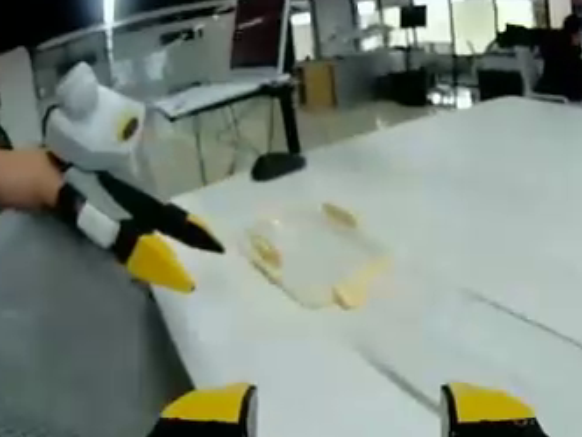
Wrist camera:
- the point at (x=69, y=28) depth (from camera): 15.3 ft
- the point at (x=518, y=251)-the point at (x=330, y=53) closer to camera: the point at (x=518, y=251)
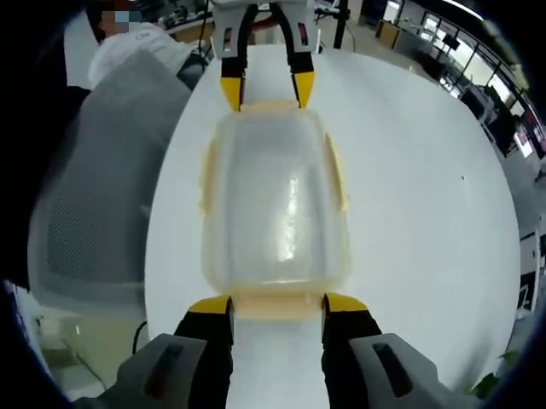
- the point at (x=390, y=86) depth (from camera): 1.1 ft
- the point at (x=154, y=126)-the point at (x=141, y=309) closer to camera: the point at (x=141, y=309)
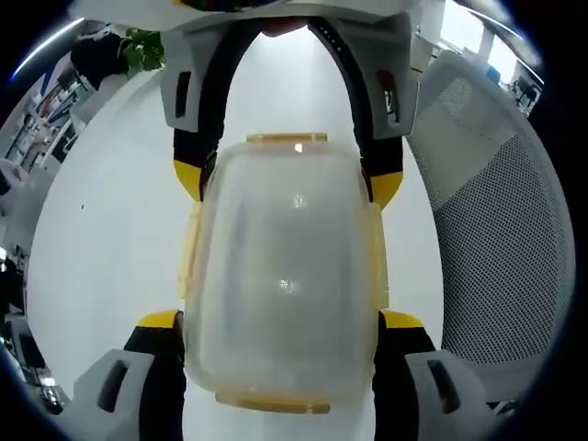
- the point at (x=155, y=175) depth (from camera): 0.8 ft
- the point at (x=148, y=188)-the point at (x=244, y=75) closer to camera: the point at (x=148, y=188)
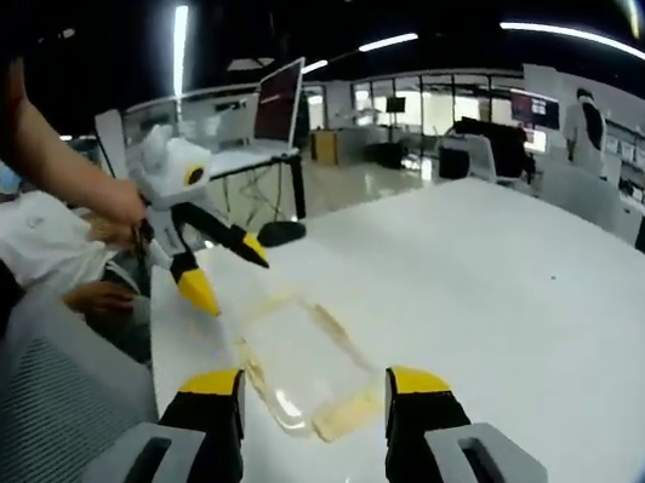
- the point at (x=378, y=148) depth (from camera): 16.2 ft
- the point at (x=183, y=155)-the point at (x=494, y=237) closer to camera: the point at (x=183, y=155)
